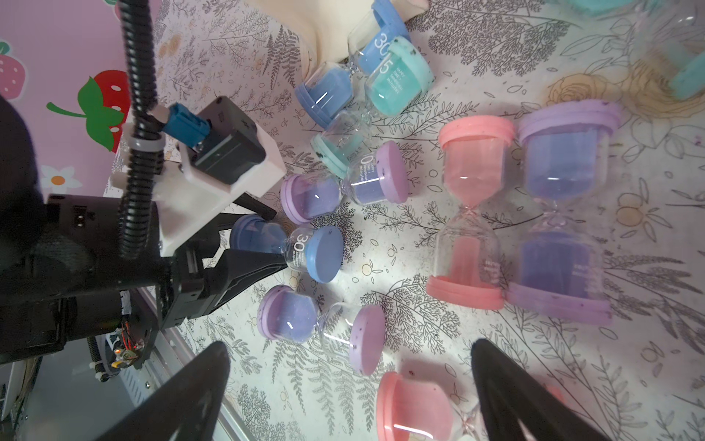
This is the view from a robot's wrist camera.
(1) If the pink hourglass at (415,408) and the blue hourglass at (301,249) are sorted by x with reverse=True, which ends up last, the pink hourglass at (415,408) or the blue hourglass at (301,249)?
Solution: the blue hourglass
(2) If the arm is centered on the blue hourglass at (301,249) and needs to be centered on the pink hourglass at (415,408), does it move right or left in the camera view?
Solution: right
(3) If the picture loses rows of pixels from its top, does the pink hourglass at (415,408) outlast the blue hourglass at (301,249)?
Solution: yes
